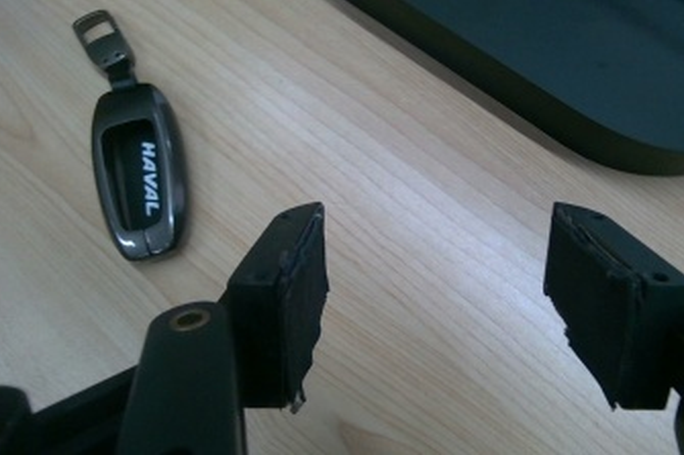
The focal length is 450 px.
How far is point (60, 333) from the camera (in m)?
0.199
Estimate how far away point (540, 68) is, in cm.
23.3
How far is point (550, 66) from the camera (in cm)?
23.3
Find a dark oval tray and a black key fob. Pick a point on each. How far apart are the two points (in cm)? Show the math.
Dark oval tray: at (662, 62), depth ≈ 23.1 cm
Black key fob: at (137, 147), depth ≈ 20.7 cm
Offset in the image plane ≈ 26.5 cm
Depth offset = 23.1 − 20.7 = 2.4 cm
Distance = √(offset in the image plane² + depth offset²) = √(26.5² + 2.4²) = 26.6 cm
